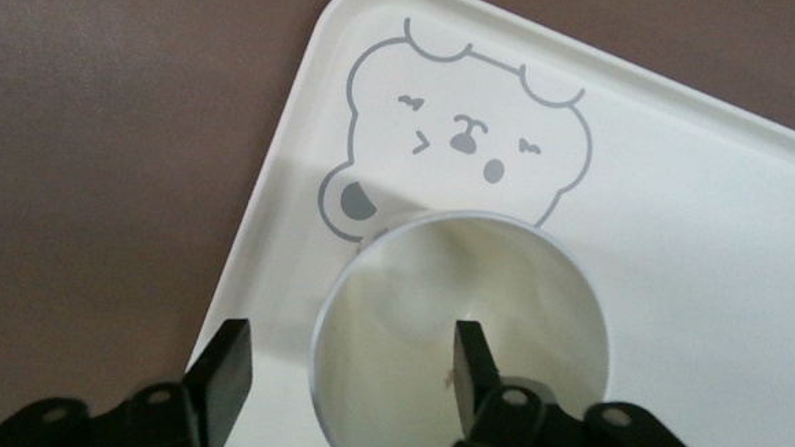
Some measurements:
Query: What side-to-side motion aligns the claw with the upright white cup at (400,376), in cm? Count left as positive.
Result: -1.6
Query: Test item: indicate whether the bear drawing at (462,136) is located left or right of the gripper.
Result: right
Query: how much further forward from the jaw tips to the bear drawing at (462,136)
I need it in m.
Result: 0.056
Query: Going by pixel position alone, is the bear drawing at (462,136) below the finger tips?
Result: no
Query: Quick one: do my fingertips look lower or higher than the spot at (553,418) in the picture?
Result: higher
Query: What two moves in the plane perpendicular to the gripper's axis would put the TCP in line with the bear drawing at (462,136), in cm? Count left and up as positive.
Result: (-4.2, 6.8)
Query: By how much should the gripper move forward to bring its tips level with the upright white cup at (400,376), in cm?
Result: 2.1
